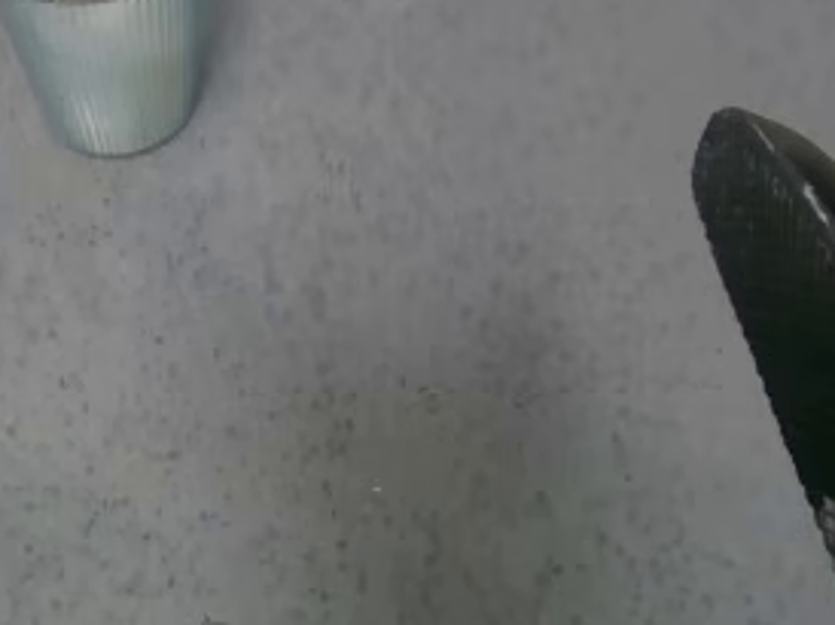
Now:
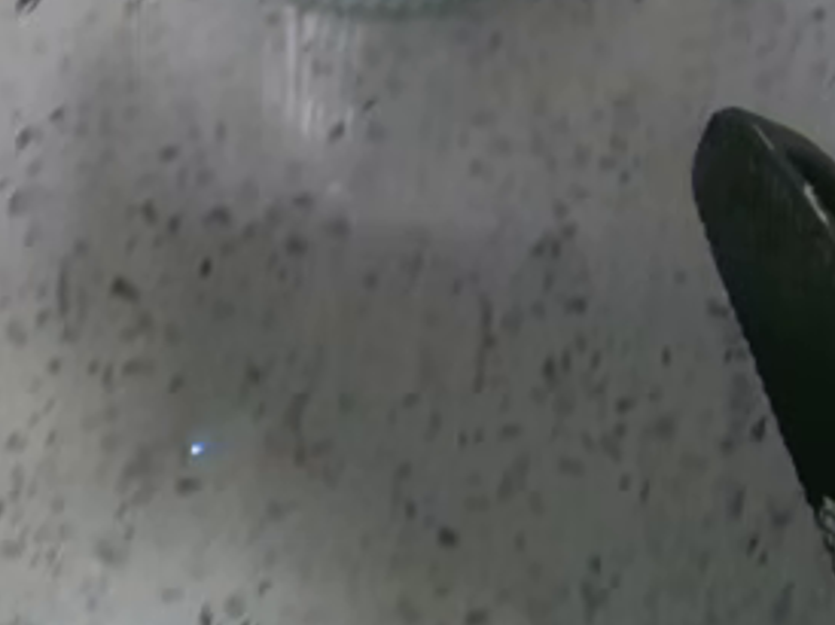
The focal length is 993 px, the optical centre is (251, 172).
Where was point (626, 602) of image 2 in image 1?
[228, 346]
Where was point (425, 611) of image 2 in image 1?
[150, 361]
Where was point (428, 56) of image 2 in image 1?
[140, 168]
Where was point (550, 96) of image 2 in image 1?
[188, 176]
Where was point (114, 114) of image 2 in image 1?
[15, 202]
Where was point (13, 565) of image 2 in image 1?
out of view
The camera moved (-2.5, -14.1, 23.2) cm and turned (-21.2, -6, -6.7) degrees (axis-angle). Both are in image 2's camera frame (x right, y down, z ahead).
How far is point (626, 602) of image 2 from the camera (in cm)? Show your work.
Same point in image 1: (228, 346)
Lens distortion: small
Corrected for the turn = (228, 346) rotated by (21.2, 6, 6.7) degrees = (335, -23)
Shift in y = -23 - 602 = -625 px
Pixels from centre = -23 - 172 = -195 px
Depth = (focal length × move down - pixels from centre × move ahead) / shift = (993 × (-14.1) - (-195) × 23.2) / (-625) = (-14001.3 - (-4524)) / (-625) = -9477.3 / (-625) = 15.2 cm
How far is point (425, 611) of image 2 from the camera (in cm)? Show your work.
Same point in image 1: (150, 361)
Lens distortion: small
Corrected for the turn = (150, 361) rotated by (21.2, 6, 6.7) degrees = (256, -17)
Shift in y = -17 - 611 = -628 px
Pixels from centre = -17 - 172 = -189 px
Depth = (focal length × move down - pixels from centre × move ahead) / shift = (993 × (-14.1) - (-189) × 23.2) / (-628) = (-14001.3 - (-4384.8)) / (-628) = -9616.5 / (-628) = 15.3 cm
